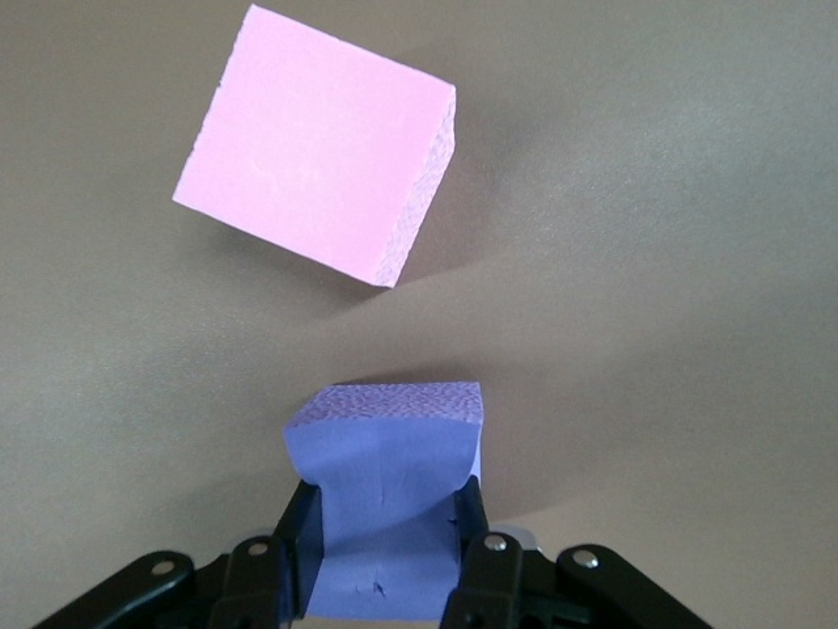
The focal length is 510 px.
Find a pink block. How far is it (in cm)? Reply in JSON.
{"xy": [321, 156], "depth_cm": 14.0}
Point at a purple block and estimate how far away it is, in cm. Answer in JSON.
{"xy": [388, 451], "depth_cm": 14.3}
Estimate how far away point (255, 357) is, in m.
0.204
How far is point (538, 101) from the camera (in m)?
0.195
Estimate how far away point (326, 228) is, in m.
0.141
